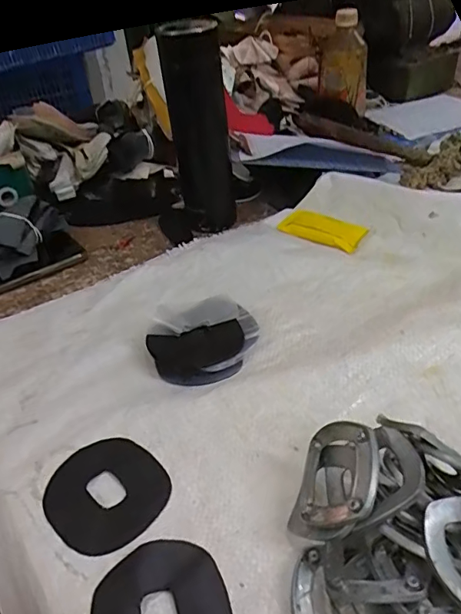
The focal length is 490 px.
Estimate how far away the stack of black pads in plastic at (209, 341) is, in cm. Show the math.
Edge pixels: (145, 339), (257, 339)
True size: about 9.9 cm
Apparent size = 257 - 145 = 112 px
Distance = focal length * true size / apparent size = 490 * 9.9 / 112 = 43.3 cm
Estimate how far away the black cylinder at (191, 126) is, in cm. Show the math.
Edge pixels: (185, 18), (207, 233)
True size: about 25.2 cm
Apparent size = sqrt((207 - 185)^2 + (233 - 18)^2) = 216 px
Distance = focal length * true size / apparent size = 490 * 25.2 / 216 = 57.2 cm
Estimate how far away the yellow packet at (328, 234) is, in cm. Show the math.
Edge pixels: (284, 218), (360, 242)
True size: about 9.4 cm
Apparent size = sqrt((360 - 284)^2 + (242 - 218)^2) = 80 px
Distance = focal length * true size / apparent size = 490 * 9.4 / 80 = 57.6 cm
